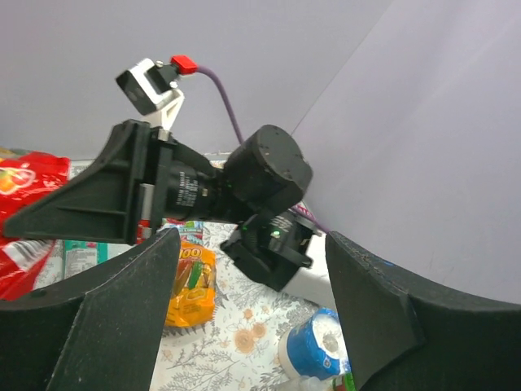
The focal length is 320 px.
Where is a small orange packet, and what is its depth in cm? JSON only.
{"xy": [192, 299], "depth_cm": 57.4}
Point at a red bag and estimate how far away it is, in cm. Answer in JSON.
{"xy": [31, 175], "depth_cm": 22.9}
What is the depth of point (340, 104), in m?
0.90
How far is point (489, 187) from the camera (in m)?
0.65
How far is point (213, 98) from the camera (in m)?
0.76
